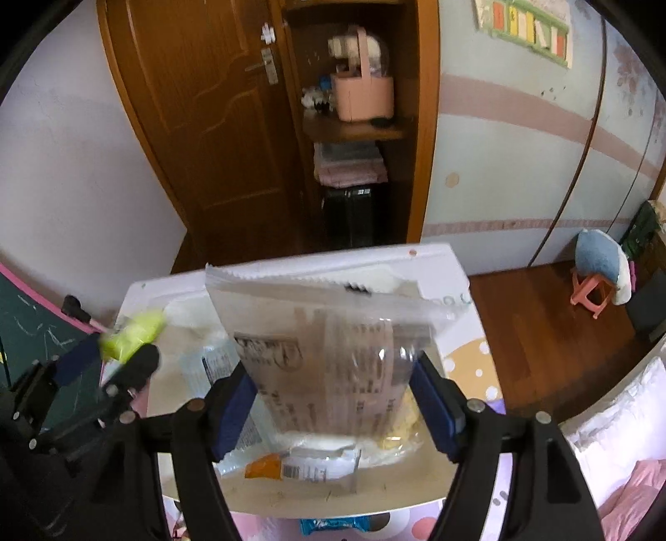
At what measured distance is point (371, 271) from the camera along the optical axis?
0.29 meters

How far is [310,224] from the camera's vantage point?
1460 mm

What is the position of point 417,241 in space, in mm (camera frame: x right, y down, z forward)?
(310, -168, 901)

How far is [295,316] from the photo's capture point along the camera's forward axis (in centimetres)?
9.2

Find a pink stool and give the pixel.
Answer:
(591, 287)

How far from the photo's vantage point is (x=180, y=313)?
0.29 m

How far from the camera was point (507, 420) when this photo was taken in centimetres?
6.2

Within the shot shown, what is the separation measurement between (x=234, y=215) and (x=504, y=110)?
1505 millimetres

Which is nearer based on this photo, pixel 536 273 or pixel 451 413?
pixel 451 413

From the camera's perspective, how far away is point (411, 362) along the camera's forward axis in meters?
0.09

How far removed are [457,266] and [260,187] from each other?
127.0 cm

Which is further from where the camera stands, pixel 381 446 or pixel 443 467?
pixel 381 446

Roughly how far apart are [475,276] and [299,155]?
1101mm

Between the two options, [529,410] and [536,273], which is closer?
[529,410]

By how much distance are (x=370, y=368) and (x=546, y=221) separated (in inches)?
49.45

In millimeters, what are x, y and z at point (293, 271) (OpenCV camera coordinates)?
(-64, -24, 400)

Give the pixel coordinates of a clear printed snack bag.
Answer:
[329, 333]

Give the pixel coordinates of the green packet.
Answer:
(133, 333)

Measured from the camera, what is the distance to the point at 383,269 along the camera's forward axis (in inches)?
11.21

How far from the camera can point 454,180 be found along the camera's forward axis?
2.276ft
